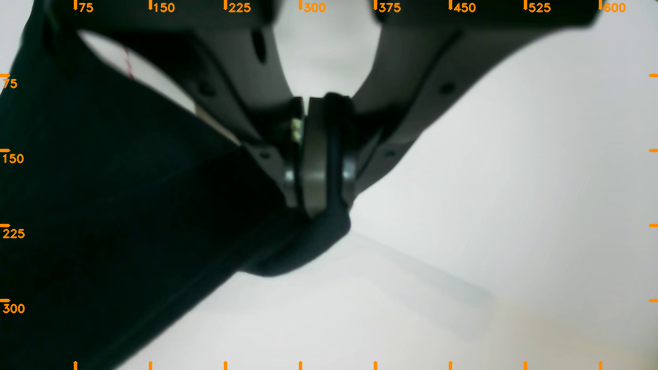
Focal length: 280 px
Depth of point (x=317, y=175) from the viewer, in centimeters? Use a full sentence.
The range from the camera to point (x=317, y=175) is 9.1 cm.
